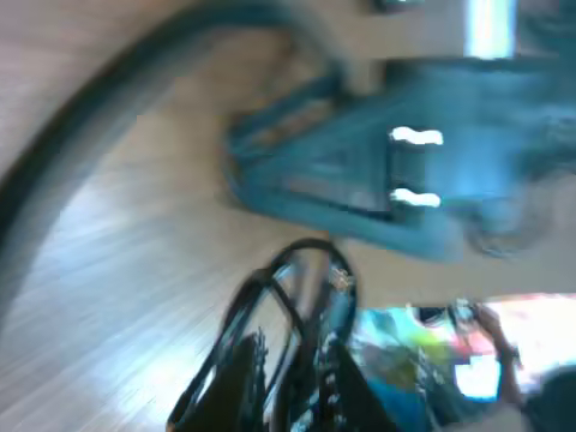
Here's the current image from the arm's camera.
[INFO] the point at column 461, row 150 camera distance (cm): 12.8
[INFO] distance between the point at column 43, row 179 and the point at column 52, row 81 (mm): 78
